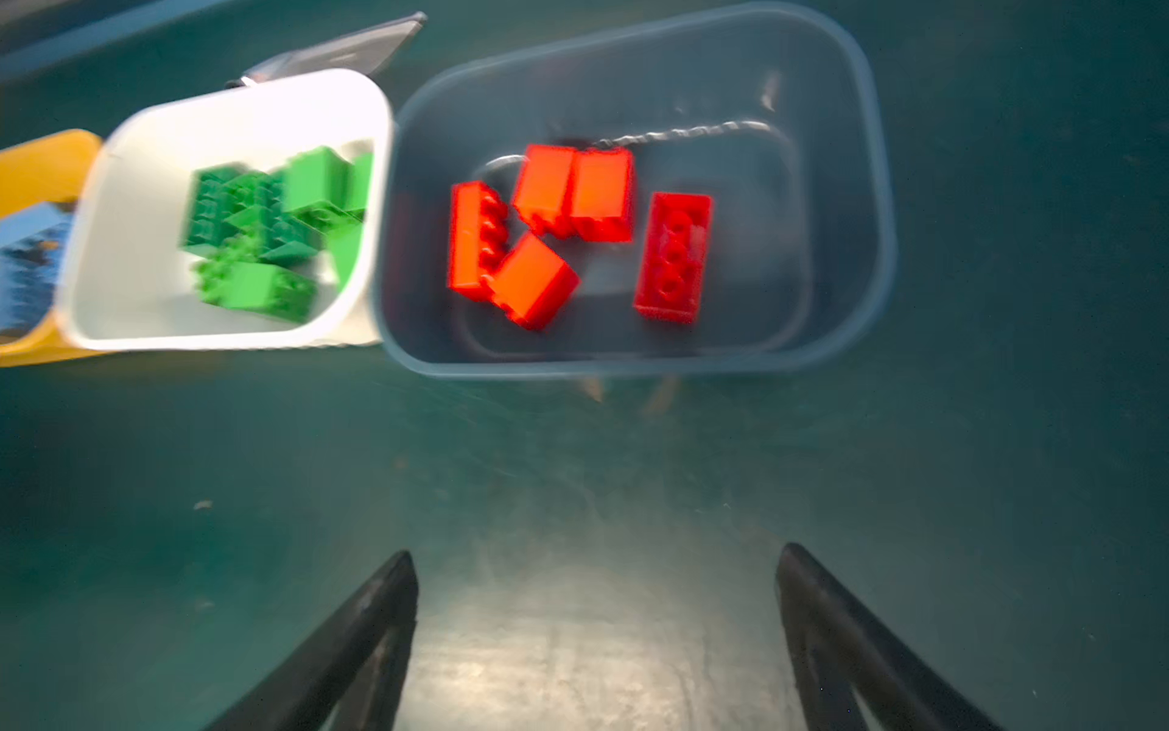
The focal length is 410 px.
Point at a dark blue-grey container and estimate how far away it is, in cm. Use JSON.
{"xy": [737, 95], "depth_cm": 23.2}
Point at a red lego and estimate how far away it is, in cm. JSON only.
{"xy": [667, 298], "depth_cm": 21.9}
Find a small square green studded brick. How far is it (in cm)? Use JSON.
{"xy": [270, 290], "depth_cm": 27.6}
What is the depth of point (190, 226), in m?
0.32
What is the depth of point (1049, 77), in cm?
21.2
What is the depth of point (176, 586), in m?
0.29
